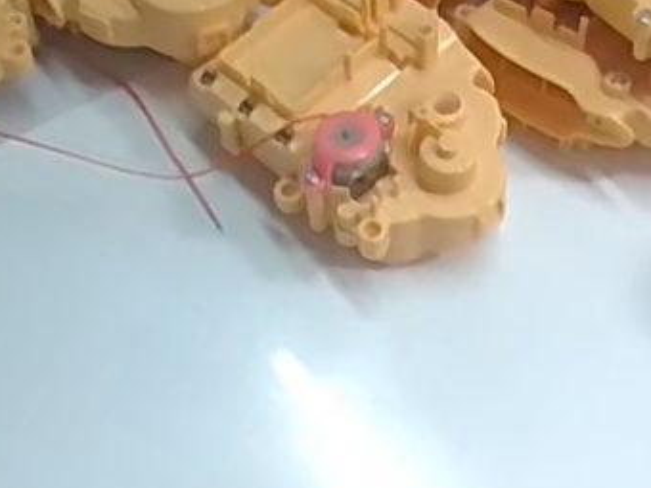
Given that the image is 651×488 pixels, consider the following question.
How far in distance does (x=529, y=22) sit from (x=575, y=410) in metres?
0.124

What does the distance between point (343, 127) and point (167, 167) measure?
6.6cm

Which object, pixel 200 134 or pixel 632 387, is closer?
pixel 632 387

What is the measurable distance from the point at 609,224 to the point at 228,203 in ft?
0.388

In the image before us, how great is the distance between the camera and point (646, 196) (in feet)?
1.091

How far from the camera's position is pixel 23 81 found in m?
0.350

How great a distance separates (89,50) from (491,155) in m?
0.138

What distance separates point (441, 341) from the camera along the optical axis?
1.009 feet

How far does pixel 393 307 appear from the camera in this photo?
0.312m

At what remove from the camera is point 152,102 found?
13.79 inches

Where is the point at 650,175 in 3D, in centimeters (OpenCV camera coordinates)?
(10.4, -2.2, 33.6)

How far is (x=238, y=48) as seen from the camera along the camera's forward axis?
1.071ft

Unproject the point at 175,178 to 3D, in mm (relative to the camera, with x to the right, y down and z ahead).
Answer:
(-46, -20, 333)

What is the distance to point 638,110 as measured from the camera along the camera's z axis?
31.3 cm

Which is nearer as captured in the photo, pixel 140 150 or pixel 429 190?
pixel 429 190

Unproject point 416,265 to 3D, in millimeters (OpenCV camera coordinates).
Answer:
(27, 6, 319)

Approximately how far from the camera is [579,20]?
324 millimetres

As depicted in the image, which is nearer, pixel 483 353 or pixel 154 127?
pixel 483 353

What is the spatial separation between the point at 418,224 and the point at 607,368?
6.9 centimetres

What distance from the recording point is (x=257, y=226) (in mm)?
327

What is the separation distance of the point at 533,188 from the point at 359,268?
6.4 centimetres
